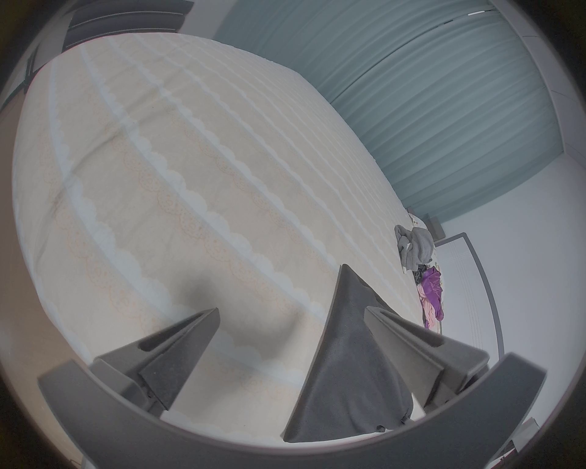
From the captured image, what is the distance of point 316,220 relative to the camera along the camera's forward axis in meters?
0.233

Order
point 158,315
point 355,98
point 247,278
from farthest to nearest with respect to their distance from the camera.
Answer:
1. point 355,98
2. point 247,278
3. point 158,315

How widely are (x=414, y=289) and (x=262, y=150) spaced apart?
0.697 m

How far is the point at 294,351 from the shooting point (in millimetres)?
134

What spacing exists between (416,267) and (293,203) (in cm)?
50.1

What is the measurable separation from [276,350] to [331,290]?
0.107 m

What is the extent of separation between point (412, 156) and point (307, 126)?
4.516ft

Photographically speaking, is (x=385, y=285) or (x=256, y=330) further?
(x=385, y=285)

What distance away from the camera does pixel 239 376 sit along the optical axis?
0.312ft

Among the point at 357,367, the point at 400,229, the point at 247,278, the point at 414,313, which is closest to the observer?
the point at 247,278

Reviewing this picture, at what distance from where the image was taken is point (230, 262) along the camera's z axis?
13.1 centimetres

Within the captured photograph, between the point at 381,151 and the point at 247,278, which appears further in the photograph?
the point at 381,151

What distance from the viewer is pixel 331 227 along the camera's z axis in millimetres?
254

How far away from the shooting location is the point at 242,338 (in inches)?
4.38

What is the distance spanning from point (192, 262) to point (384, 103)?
1650 millimetres

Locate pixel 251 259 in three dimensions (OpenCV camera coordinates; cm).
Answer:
(-3.8, 2.3, 14.5)

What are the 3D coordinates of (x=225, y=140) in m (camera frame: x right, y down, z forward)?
(-0.086, -0.121, 0.176)

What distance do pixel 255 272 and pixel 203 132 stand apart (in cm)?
17.7

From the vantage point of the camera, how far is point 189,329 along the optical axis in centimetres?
6.3

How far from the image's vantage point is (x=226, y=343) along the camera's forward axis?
102 mm

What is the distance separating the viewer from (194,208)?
0.126 metres

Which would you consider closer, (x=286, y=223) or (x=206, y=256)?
(x=206, y=256)

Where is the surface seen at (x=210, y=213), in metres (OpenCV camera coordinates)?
(-0.075, -0.019, 0.134)
